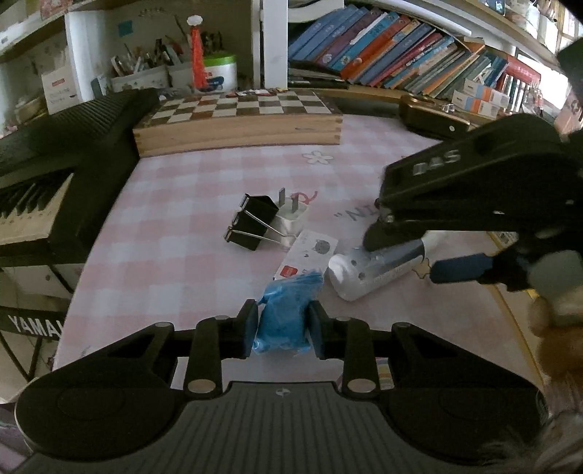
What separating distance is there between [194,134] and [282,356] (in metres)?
0.293

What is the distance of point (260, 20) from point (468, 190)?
47.4 centimetres

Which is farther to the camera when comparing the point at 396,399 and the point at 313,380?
the point at 313,380

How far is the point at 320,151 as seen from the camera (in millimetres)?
343

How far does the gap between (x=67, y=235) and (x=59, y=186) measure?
111mm

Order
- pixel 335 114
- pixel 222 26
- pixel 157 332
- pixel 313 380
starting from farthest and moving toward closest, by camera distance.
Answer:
pixel 222 26 → pixel 335 114 → pixel 313 380 → pixel 157 332

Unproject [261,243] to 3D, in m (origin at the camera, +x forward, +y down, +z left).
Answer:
(0.225, 0.000, 0.017)

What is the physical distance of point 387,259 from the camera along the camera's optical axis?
0.174 m

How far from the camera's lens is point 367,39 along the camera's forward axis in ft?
1.407

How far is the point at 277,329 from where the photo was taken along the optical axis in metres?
0.132

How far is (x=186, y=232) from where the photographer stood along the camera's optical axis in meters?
0.233

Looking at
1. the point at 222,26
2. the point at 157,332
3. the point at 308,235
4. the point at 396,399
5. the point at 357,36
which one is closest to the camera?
the point at 396,399

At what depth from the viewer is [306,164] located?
317mm

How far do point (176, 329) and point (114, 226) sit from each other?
14.1 centimetres

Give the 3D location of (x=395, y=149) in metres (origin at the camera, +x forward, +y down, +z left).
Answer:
(0.364, -0.138, -0.169)

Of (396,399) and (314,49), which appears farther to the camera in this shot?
(314,49)

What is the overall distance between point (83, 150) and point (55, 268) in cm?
74.0

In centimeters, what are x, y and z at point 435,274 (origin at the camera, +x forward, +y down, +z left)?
(18.4, 2.5, -11.8)

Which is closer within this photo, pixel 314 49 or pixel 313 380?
pixel 313 380

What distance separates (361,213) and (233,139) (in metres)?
0.195

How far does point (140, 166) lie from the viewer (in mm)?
320

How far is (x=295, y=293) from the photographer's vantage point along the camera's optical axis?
0.471ft

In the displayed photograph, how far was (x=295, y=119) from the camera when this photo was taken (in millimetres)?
329
